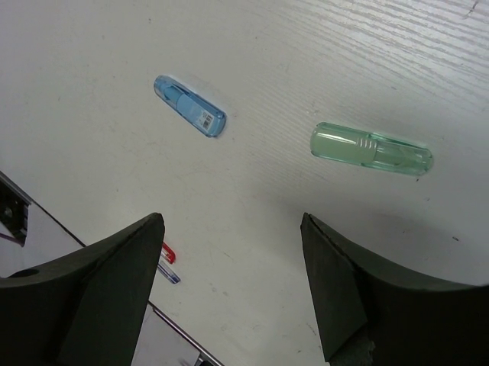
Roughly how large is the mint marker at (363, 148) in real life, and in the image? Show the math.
Physical size ~ 8.8 cm
Edge pixels: (310, 137), (432, 163)
Size in the image = sqrt((432 - 310)**2 + (163 - 137)**2) = 125 px
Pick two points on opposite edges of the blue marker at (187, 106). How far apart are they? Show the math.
Physical size ~ 2.5 cm
Edge pixels: (181, 116), (196, 94)
Size in the image = sqrt((196 - 181)**2 + (116 - 94)**2) = 27 px
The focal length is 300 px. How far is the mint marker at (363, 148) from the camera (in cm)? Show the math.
Depth = focal length * physical size / size in the image = 300 * 8.8 / 125 = 21.1 cm
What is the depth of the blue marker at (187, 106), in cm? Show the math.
Depth = focal length * physical size / size in the image = 300 * 2.5 / 27 = 27.8 cm
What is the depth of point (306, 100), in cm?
24.0
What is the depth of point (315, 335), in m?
0.30
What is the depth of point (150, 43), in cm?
29.7
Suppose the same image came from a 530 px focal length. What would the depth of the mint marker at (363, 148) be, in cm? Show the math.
Depth = focal length * physical size / size in the image = 530 * 8.8 / 125 = 37.3 cm
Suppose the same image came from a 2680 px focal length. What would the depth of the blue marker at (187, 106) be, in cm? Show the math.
Depth = focal length * physical size / size in the image = 2680 * 2.5 / 27 = 248.1 cm
